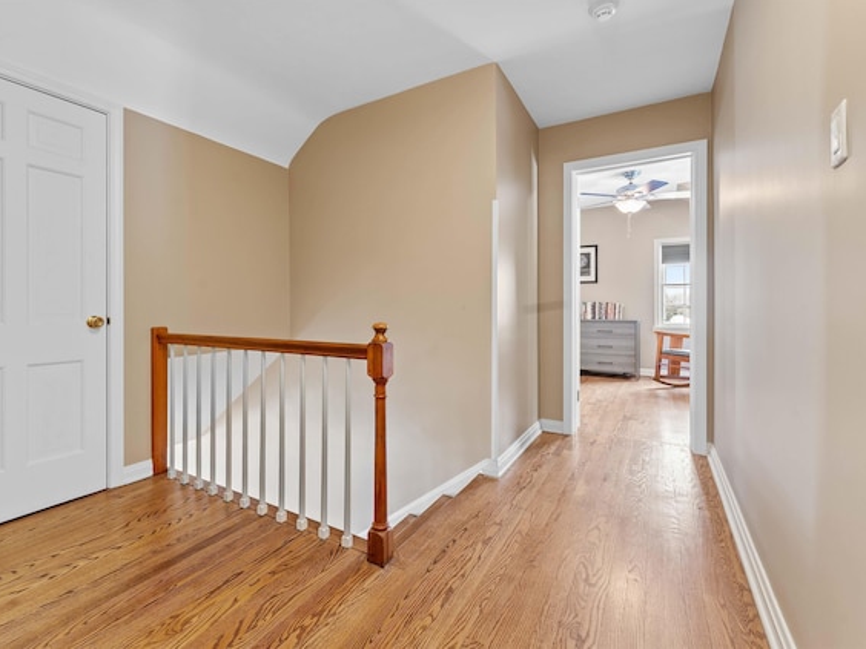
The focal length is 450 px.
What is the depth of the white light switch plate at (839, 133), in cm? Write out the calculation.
Edges: (837, 105), (839, 166)
True span ≈ 12.8 cm
Apparent span = sqrt((839 - 837)^2 + (166 - 105)^2) = 61 px
Distance = focal length * true span / apparent span = 450 * 12.8 / 61 = 94.4 cm
